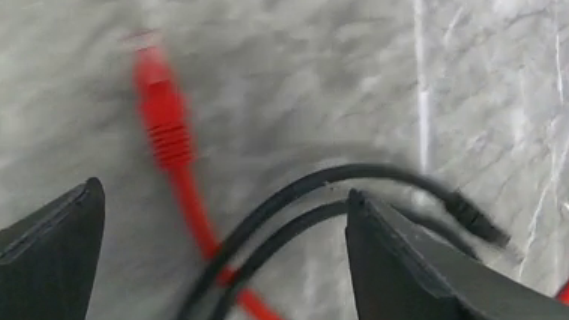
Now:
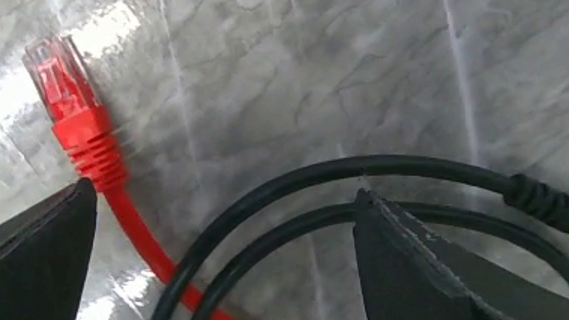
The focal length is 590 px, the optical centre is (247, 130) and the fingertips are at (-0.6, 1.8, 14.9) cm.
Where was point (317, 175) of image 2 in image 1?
[328, 177]
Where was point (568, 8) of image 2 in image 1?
[486, 84]
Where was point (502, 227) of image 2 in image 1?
[443, 229]
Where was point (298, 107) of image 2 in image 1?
[318, 123]
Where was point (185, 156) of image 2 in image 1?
[231, 149]
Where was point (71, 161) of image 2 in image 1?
[150, 138]
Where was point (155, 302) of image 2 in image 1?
[193, 277]
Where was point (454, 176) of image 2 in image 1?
[417, 187]
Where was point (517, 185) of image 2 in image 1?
[457, 199]
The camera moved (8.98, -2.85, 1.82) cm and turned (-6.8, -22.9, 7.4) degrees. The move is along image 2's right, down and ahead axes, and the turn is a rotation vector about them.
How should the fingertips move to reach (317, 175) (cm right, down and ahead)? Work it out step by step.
Same point in image 1: (328, 177)
Lens distortion: small
With the camera's turn undone = (328, 177) rotated by (6.8, 22.9, -7.4) degrees = (598, 78)
Parallax in x = 598 - 317 = 281 px
Pixels from centre = 598 - 247 = 351 px
Depth = (focal length * move right - pixels from centre * move ahead) / parallax = (590 * 8.98 - 351 * 1.82) / 281 = (5298.2 - 638.82) / 281 = 4659.38 / 281 = 16.6 cm
Right of the camera = (x - centre x) * depth / focal length = (317 - 247) * 16.6 / 590 = 2.0 cm
Down from the camera = (y - centre y) * depth / focal length = (175 - 130) * 16.6 / 590 = 1.3 cm
From the fingertips = (right, down, depth) - fingertips = (2.0, 1.3, 16.6) - (-0.6, 1.8, 14.9) = (2.6, -0.5, 1.7) cm
Would the fingertips close on that exact spot? maybe
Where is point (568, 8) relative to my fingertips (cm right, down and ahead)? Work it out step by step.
Same point in image 1: (486, 84)
Lens distortion: small
With the camera's turn undone = (486, 84) rotated by (6.8, 22.9, -7.4) degrees = (829, -74)
Parallax in x = 829 - 568 = 261 px
Pixels from centre = 829 - 247 = 582 px
Depth = (focal length * move right - pixels from centre * move ahead) / parallax = (590 * 8.98 - 582 * 1.82) / 261 = (5298.2 - 1059.24) / 261 = 4238.96 / 261 = 16.2 cm
Right of the camera = (x - centre x) * depth / focal length = (568 - 247) * 16.2 / 590 = 8.8 cm
Down from the camera = (y - centre y) * depth / focal length = (8 - 130) * 16.2 / 590 = -3.3 cm
From the fingertips = (right, down, depth) - fingertips = (8.8, -3.3, 16.2) - (-0.6, 1.8, 14.9) = (9.4, -5.1, 1.3) cm
Would the fingertips close on that exact spot? no
